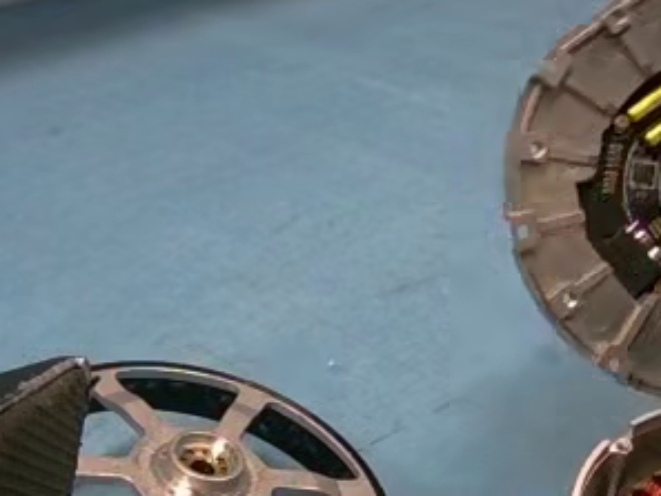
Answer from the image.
1. Depth to the spot at pixel (421, 121), please. In cm, please.
41.7
2. Estimate, in the real 3D scene, the distance from the spot at pixel (653, 345) to the spot at pixel (241, 325). In cm, please.
12.8
3. Depth to the spot at pixel (354, 34), please. In cm, please.
54.0
4. How much farther than the spot at pixel (653, 345) is the spot at pixel (168, 114) from the camera? In cm, please.
24.3
5. Based on this photo, what's the distance between the spot at pixel (168, 114) and the spot at pixel (354, 34)? In cm, please.
16.1
6. From the viewpoint of this shot, is the spot at pixel (14, 434) under 10 centimetres away?
Yes
7. I'd like to know the distance between the spot at pixel (179, 459) and the spot at pixel (421, 121). In cm, please.
27.6
8. Does the camera see the spot at pixel (179, 459) at a greater distance than the spot at pixel (241, 325)?
No
